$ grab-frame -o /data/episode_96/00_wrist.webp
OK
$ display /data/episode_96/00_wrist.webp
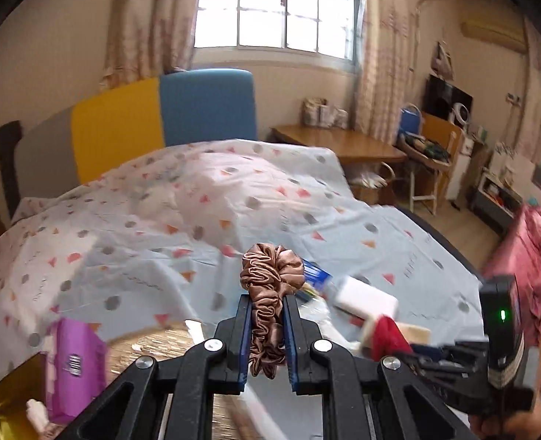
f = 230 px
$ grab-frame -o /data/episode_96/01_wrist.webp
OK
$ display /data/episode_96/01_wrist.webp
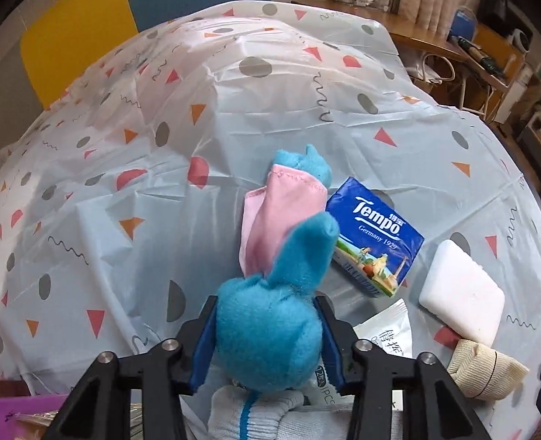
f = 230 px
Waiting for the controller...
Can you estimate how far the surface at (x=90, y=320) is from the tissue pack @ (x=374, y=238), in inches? 9.4
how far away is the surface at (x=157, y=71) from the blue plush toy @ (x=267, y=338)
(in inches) 13.8
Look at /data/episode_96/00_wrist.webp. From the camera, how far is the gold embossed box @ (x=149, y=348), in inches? 6.3
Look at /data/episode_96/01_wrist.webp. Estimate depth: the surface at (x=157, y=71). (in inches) 9.7
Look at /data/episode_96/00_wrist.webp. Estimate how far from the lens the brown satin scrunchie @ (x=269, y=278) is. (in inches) 4.7
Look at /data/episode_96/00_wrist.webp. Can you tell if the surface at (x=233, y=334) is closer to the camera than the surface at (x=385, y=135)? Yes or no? yes
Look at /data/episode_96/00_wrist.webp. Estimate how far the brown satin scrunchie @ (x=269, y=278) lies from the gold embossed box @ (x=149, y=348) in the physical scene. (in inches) 5.6
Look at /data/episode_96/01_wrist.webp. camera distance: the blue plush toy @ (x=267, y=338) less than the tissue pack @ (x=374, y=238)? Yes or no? yes
